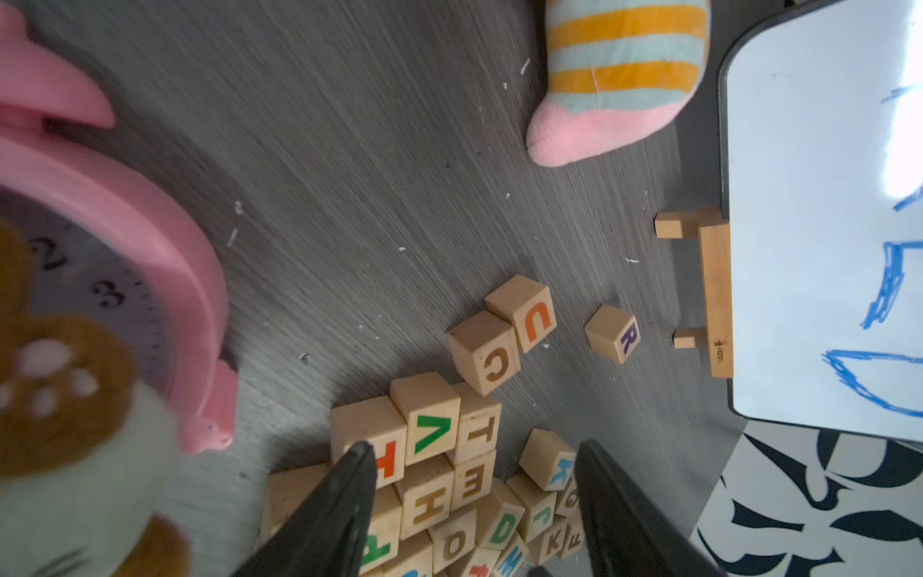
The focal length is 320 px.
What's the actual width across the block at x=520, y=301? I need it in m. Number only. 0.031
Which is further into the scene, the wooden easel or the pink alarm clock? wooden easel
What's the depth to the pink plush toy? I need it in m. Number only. 0.134
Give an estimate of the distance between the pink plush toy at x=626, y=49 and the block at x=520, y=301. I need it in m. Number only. 0.119
